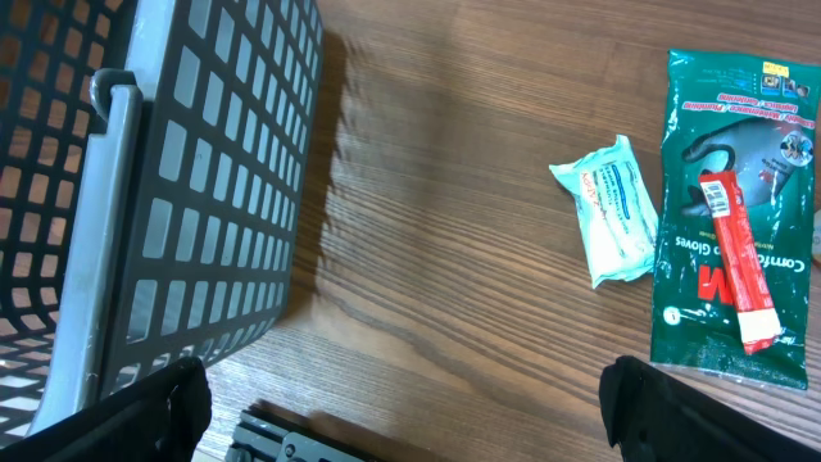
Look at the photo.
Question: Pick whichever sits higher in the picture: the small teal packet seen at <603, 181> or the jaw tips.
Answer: the small teal packet seen at <603, 181>

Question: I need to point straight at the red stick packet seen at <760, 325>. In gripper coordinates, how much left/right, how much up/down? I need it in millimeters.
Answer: right 291, down 149

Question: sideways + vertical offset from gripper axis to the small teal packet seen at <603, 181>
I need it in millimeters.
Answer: right 168, down 48

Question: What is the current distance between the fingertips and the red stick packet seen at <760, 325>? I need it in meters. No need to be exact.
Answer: 0.39

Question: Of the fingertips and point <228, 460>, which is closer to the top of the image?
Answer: the fingertips

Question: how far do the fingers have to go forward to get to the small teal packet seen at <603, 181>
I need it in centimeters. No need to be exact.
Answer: 27

